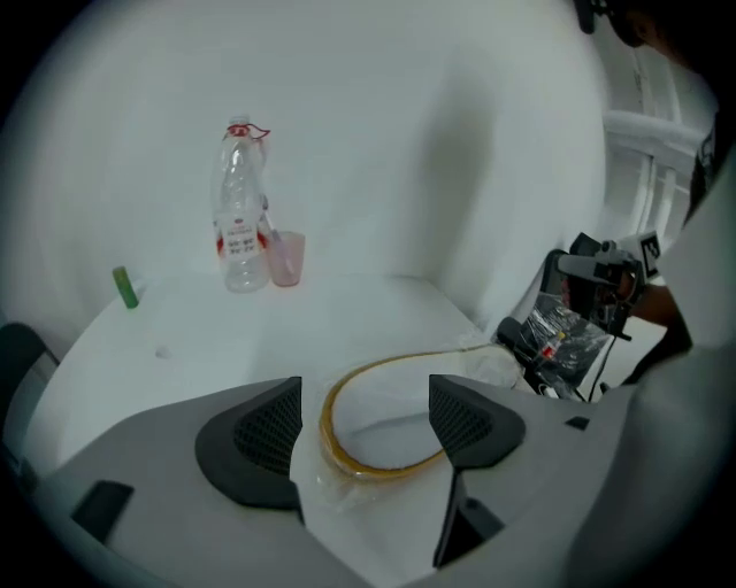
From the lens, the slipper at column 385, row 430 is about 5.3 in away.
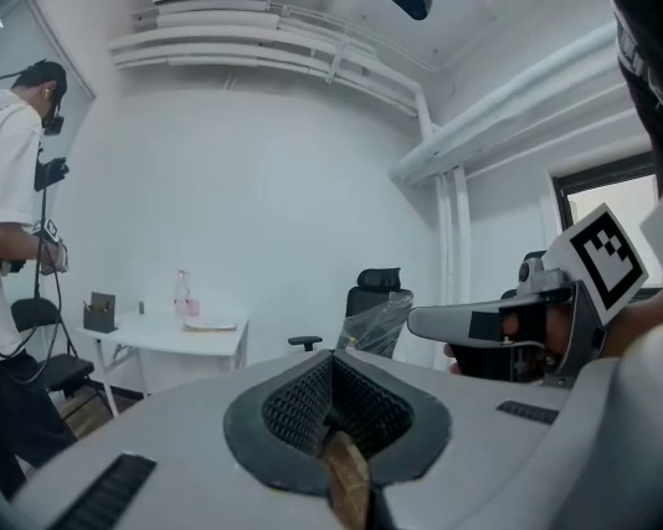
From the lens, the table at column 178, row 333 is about 28.5 in away.
